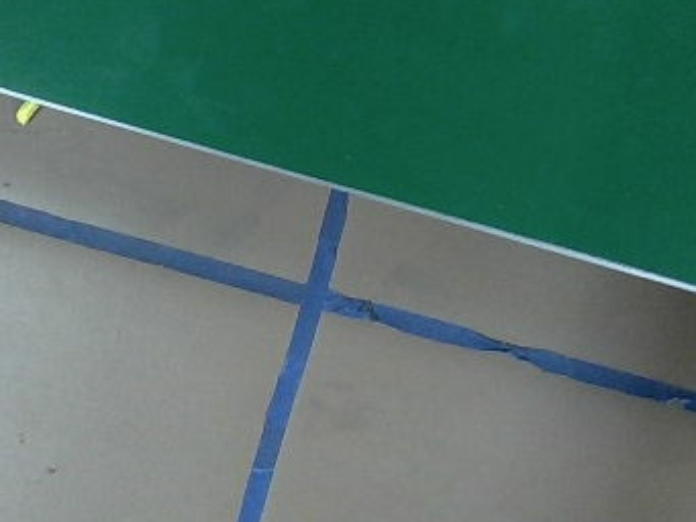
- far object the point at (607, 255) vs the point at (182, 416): the point at (182, 416)
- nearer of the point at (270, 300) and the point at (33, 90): the point at (33, 90)
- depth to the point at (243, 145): 35.5cm
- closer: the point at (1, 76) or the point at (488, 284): the point at (1, 76)
